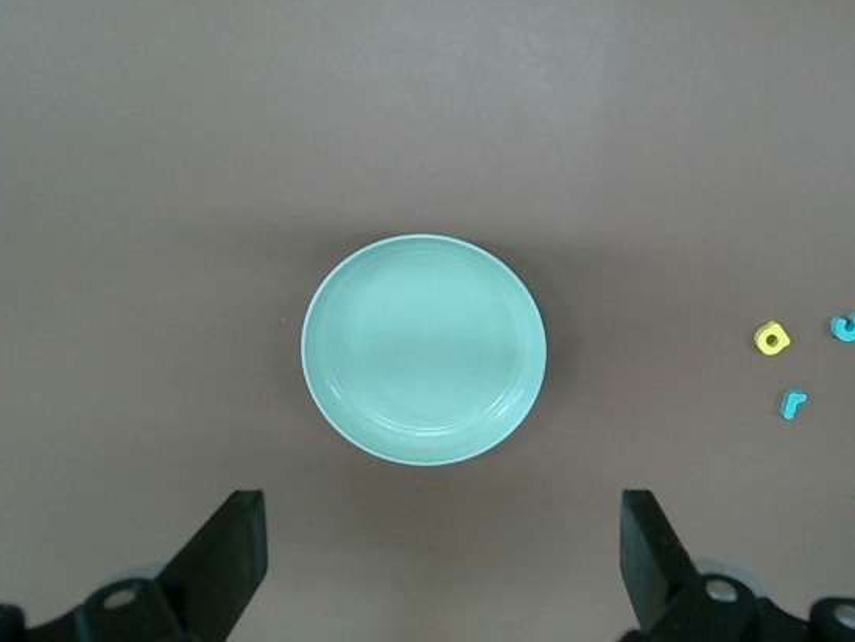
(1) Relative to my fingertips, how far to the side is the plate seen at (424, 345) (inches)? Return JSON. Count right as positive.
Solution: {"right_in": -1.6}
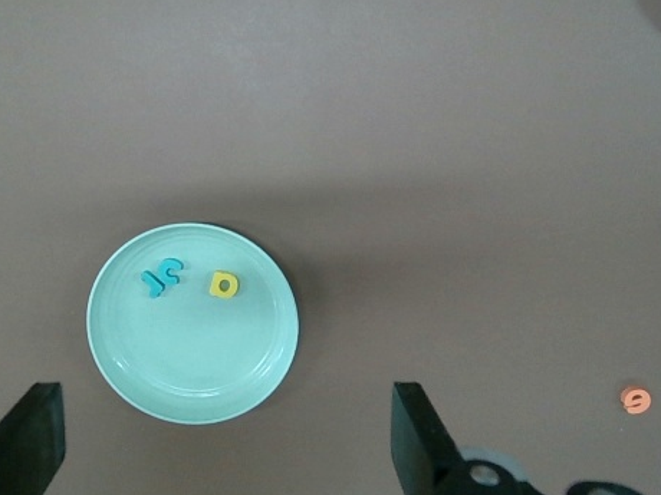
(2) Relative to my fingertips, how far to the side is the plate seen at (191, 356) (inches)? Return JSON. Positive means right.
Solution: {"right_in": -2.4}
